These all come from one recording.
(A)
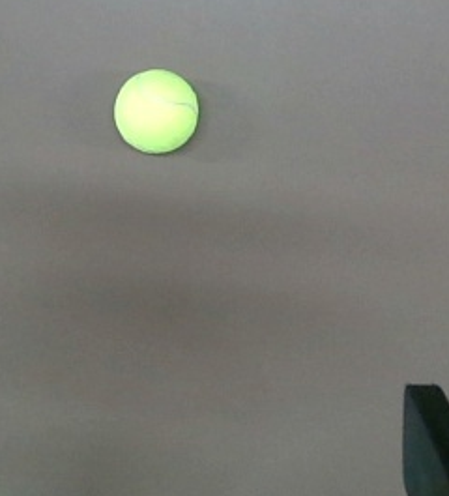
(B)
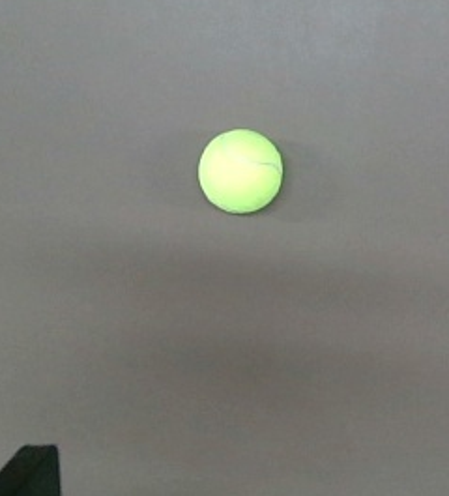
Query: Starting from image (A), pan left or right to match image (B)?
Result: Left
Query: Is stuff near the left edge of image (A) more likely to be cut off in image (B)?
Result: No
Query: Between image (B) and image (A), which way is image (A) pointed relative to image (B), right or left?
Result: Right
